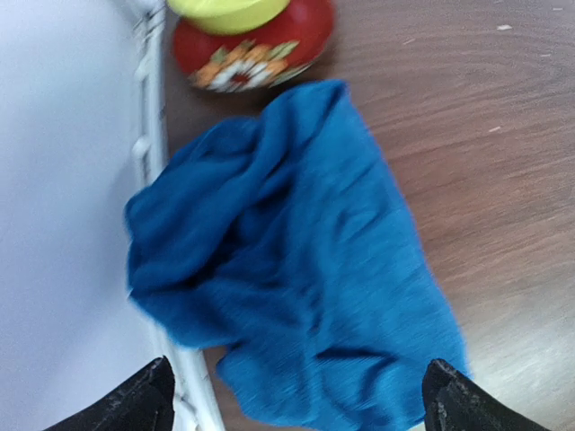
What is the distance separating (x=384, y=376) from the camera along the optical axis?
17.5 cm

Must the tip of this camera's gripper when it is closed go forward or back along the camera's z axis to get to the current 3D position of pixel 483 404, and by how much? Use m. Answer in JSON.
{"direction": "back", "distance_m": 0.034}

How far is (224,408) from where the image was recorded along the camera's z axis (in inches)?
7.91

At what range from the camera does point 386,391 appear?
173 millimetres

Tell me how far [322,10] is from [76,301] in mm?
305

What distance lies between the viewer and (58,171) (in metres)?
0.172

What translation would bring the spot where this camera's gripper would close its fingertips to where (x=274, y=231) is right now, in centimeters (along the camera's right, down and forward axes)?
(-1.4, -4.9, 8.9)

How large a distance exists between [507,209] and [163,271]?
0.257 metres

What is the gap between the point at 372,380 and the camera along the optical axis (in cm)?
17.7

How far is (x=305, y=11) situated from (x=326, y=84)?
0.098 m

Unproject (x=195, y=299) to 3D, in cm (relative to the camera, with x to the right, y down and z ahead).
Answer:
(-6.3, 4.7, 18.1)

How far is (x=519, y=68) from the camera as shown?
21.4 centimetres

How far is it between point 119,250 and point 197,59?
0.180m

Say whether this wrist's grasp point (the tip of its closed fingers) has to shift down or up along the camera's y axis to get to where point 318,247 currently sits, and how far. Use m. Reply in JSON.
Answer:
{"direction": "up", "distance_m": 0.039}

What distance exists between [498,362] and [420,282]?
0.101 metres

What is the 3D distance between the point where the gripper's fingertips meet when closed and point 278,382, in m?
0.076

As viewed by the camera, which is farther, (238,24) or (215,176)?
(238,24)

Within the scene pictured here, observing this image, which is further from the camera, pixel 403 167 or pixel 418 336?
pixel 403 167

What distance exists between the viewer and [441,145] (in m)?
0.212

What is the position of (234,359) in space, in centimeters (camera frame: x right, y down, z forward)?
(-3.6, 8.0, 16.4)

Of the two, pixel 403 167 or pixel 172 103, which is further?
pixel 172 103

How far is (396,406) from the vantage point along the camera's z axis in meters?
0.172

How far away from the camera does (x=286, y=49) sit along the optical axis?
23.0cm

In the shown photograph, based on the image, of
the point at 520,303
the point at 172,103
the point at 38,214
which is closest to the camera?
the point at 38,214

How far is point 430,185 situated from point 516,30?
0.757 ft

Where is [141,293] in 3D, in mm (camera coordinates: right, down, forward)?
(-105, 46, 184)

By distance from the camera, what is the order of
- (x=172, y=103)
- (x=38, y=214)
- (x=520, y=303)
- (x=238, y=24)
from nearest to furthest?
(x=38, y=214), (x=520, y=303), (x=238, y=24), (x=172, y=103)
